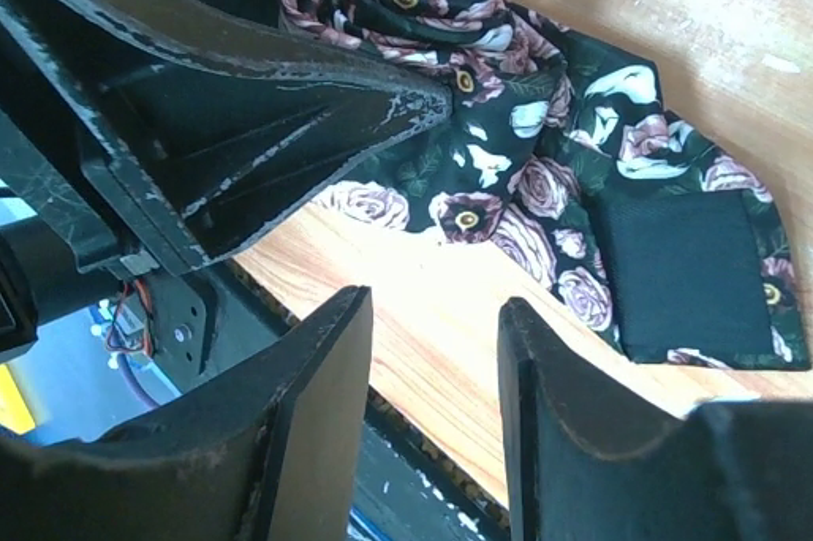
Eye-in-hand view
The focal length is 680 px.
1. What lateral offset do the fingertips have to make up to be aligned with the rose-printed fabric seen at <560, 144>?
Right by 3.7 centimetres
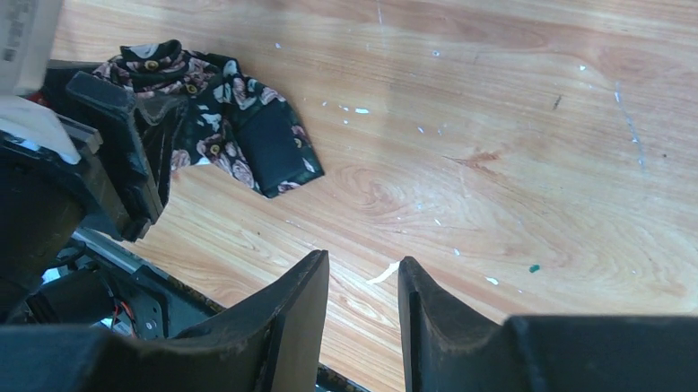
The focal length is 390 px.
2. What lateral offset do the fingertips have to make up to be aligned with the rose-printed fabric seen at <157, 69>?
Left by 12.6 centimetres
